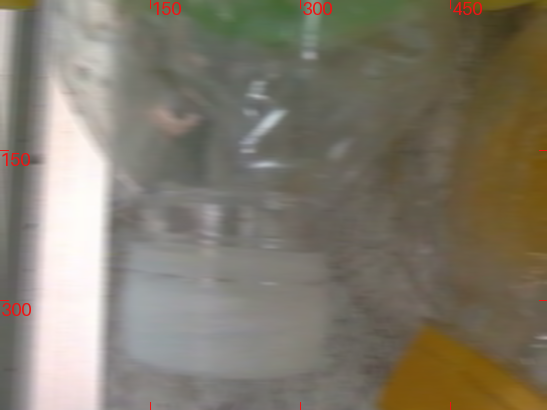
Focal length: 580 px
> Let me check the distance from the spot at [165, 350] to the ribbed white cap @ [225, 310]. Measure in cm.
1.6
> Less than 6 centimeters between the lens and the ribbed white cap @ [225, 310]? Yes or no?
no
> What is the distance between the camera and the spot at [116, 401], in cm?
12.3
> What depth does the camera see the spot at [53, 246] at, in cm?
12.5
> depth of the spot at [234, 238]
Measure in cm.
12.2
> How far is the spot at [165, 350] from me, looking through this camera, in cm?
12.1
